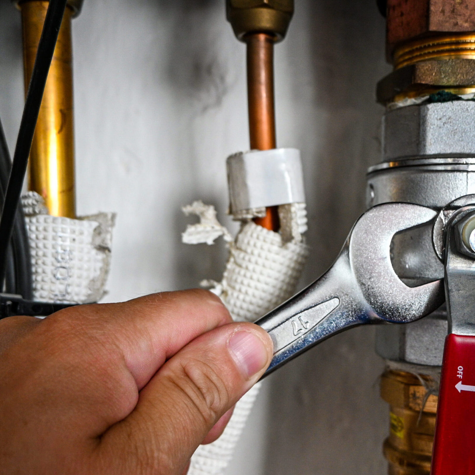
Prompt: For the white insulation sleeve seen at (68, 253), is its width over 5 centimetres?
Response: no

Prompt: Seen from the camera, which is farther off, the rubber coated lever grip or the white insulation sleeve seen at (68, 253)?
Response: The more distant is the white insulation sleeve.

Prompt: Determine the physical width of the vertical copper pipe seen at (262, 105). Roughly is fine.
Response: Best guess: 1 centimetre.

